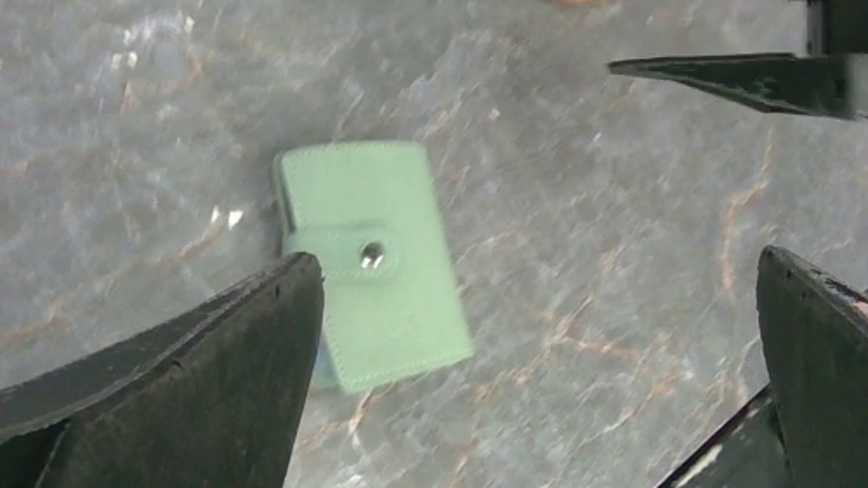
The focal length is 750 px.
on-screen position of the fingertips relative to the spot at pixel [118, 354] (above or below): above
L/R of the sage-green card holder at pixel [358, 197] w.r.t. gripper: left
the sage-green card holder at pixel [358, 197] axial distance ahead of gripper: 4.7 in
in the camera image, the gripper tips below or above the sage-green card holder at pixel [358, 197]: below
